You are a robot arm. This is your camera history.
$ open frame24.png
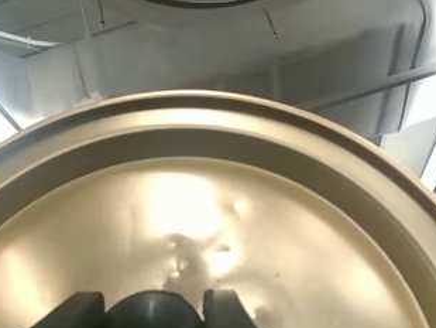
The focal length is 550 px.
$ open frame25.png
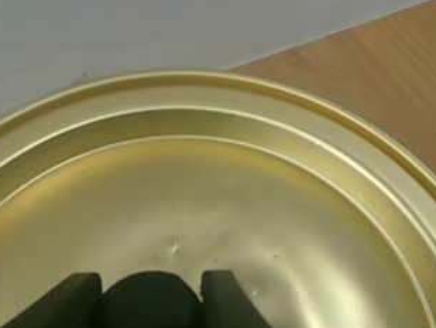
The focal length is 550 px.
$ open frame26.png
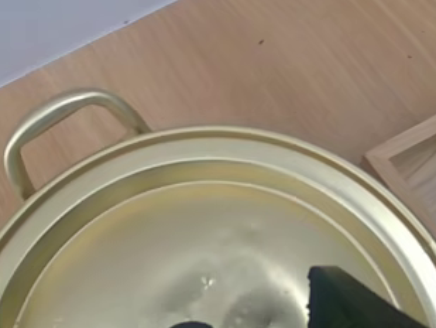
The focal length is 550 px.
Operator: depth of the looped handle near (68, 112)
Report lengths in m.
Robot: It's about 0.20 metres away.
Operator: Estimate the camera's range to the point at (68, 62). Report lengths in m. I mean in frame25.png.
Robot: The depth is 0.32 metres.
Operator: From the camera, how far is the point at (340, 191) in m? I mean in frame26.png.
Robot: 0.19 metres.
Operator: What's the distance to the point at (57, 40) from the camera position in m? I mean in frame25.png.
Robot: About 0.31 metres from the camera.
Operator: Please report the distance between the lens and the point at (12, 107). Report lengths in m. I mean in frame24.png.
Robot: Around 1.92 metres.
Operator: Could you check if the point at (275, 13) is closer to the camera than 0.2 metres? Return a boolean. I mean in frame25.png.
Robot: false
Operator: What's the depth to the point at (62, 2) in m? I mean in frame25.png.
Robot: 0.29 metres or so.
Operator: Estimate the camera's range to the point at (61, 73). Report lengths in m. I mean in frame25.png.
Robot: I'd estimate 0.33 metres.
